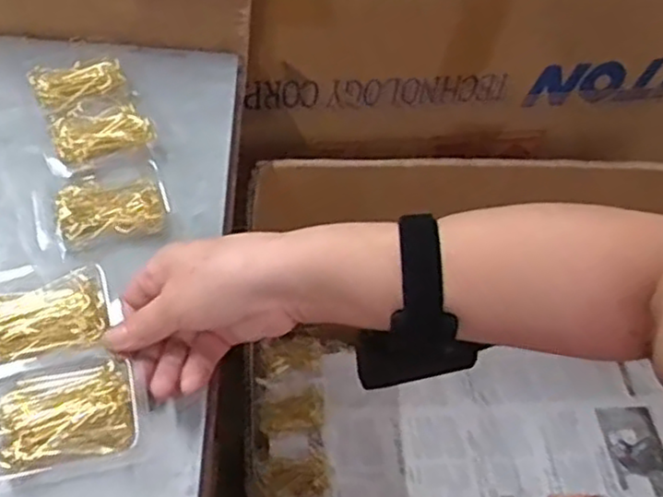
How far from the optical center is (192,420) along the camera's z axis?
417mm

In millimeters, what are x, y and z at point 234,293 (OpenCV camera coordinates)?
(-52, 24, 378)

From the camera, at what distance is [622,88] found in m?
0.819

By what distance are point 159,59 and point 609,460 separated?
2.186 ft

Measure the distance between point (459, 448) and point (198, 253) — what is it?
53.3 centimetres

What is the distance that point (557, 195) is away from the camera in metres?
0.693

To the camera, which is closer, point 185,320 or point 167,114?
point 185,320

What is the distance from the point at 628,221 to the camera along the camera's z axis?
363 millimetres

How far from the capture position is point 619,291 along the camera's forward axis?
36.1cm

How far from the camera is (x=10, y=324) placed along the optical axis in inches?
16.47

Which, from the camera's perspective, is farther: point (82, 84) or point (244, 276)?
point (82, 84)

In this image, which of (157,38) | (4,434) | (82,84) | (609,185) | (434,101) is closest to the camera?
(4,434)

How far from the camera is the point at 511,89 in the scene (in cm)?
76.7

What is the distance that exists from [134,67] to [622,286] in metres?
0.422

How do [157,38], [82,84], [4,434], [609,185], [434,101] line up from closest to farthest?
[4,434] → [82,84] → [157,38] → [609,185] → [434,101]

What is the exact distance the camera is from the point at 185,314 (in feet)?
1.263

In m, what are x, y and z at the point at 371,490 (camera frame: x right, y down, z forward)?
(0.043, 0.264, 0.785)

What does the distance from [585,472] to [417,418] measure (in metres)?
0.199

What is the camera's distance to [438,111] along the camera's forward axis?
0.777 m

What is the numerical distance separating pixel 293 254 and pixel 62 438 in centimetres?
16.3

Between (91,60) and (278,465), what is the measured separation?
0.471 m

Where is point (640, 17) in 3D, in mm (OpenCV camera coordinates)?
(315, -237, 726)
